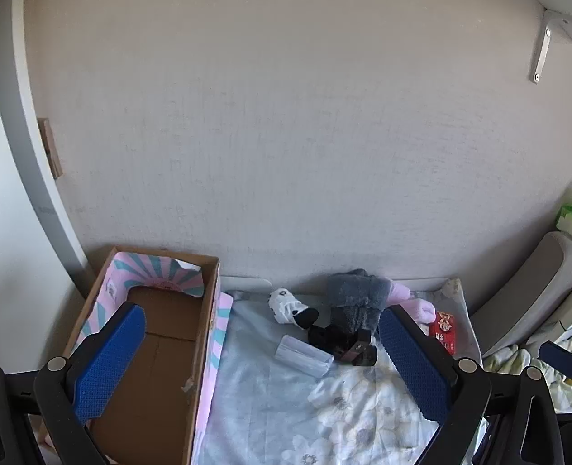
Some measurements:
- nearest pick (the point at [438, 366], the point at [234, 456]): point at [438, 366]
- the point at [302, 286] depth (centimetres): 43.6
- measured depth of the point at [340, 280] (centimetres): 41.8
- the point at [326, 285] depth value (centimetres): 43.8
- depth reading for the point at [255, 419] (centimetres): 32.3
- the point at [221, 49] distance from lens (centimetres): 20.9
